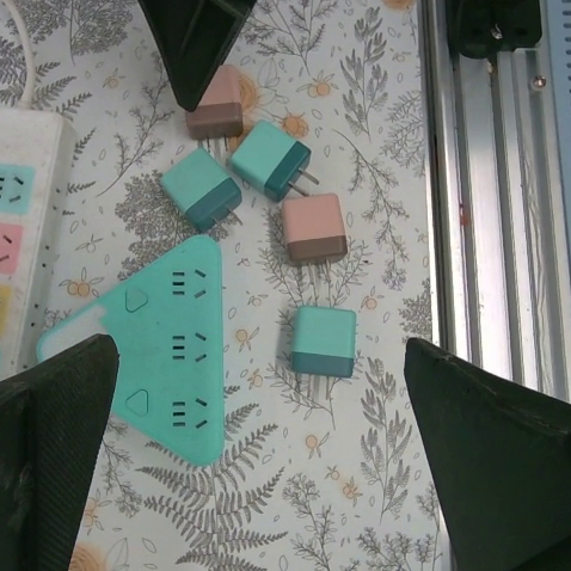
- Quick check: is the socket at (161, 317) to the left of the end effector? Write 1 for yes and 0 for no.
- 1
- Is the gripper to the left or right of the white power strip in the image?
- right
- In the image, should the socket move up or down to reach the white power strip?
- up
